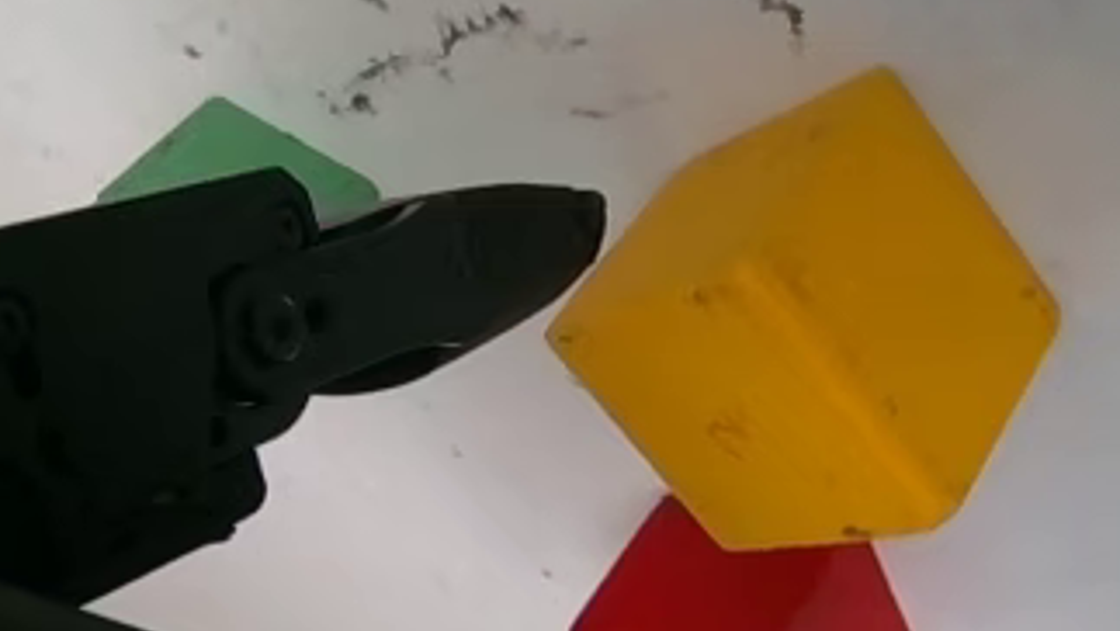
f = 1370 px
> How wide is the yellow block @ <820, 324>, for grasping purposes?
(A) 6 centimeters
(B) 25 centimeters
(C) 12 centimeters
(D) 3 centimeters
A
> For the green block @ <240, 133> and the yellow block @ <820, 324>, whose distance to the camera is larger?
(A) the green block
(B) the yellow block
A
